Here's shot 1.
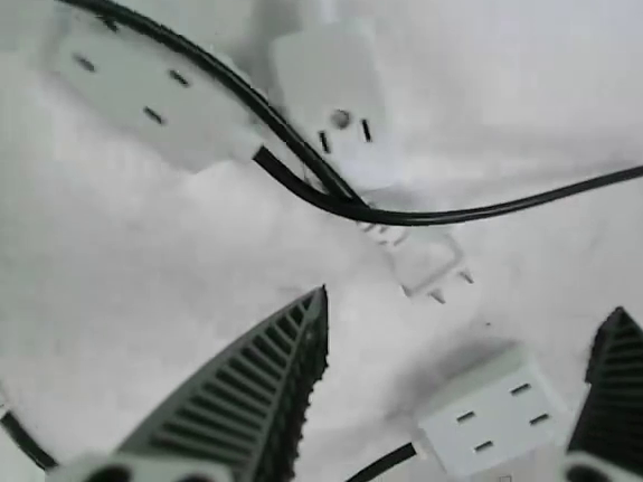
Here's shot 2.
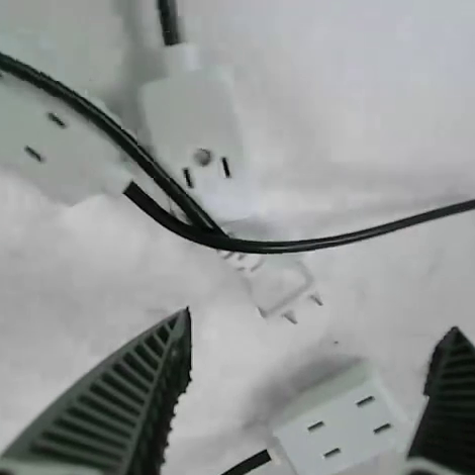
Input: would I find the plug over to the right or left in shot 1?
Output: Right
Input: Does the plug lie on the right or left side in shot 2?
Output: Right
